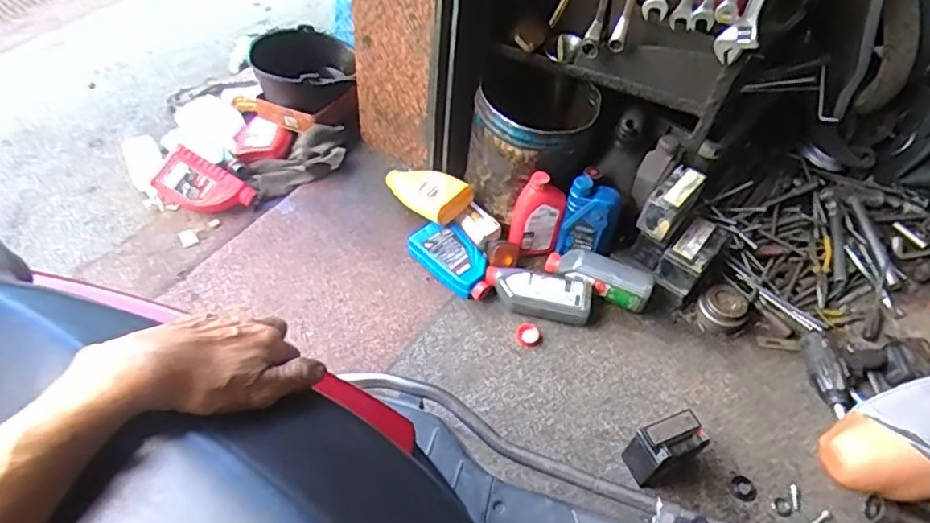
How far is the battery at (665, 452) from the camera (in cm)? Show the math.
Edge pixels: (627, 467), (699, 420)
Real span ≈ 16.0 cm
Span in pixels = √((699 - 627)² + (467 - 420)²) = 86 px
Focal length ≈ 600 px
Distance from the camera = focal length · real span / span in pixels = 600 · 16.0 / 86 = 111.6 cm
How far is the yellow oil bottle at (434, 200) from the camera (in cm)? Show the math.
Edge pixels: (386, 175), (465, 209)
Real span ≈ 21.6 cm
Span in pixels = √((465 - 386)² + (209 - 175)²) = 86 px
Distance from the camera = focal length · real span / span in pixels = 600 · 21.6 / 86 = 150.7 cm
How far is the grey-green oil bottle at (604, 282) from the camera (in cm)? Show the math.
Edge pixels: (550, 254), (648, 301)
Real span ≈ 25.0 cm
Span in pixels = √((648 - 550)² + (301 - 254)²) = 109 px
Distance from the camera = focal length · real span / span in pixels = 600 · 25.0 / 109 = 137.6 cm
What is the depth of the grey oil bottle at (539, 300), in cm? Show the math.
Edge pixels: (486, 277), (591, 299)
Real span ≈ 24.1 cm
Span in pixels = √((591 - 486)² + (299 - 277)²) = 107 px
Distance from the camera = focal length · real span / span in pixels = 600 · 24.1 / 107 = 135.1 cm
